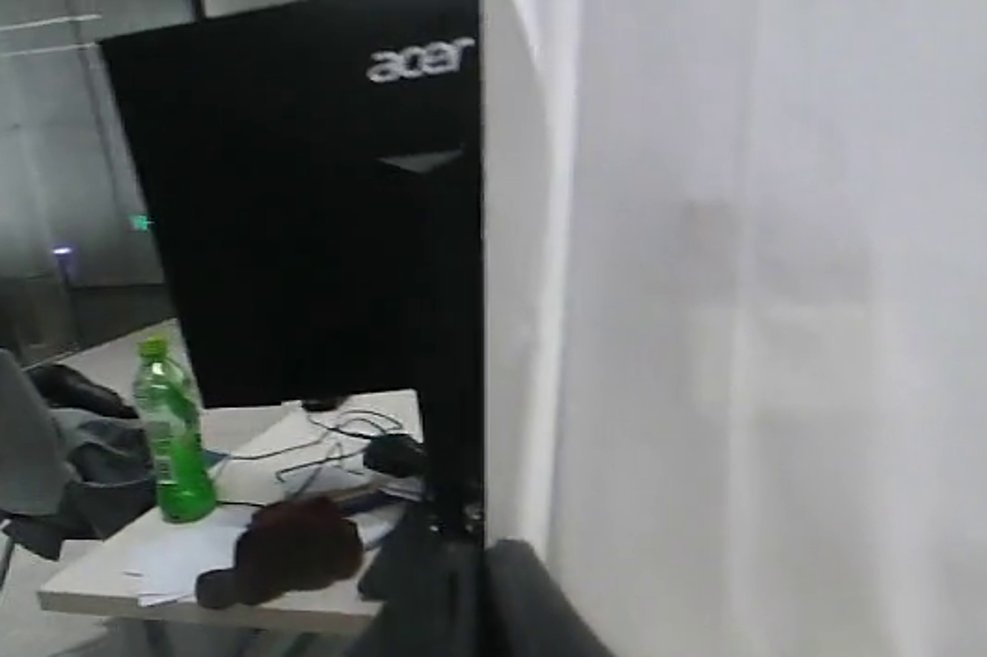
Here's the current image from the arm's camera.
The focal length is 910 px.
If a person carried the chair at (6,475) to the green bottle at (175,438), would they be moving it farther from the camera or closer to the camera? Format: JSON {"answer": "closer"}
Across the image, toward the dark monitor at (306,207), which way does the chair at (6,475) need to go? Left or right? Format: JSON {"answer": "right"}
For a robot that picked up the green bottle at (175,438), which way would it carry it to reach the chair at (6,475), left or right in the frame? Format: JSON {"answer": "left"}
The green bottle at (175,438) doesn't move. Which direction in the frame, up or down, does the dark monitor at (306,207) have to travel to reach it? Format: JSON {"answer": "down"}
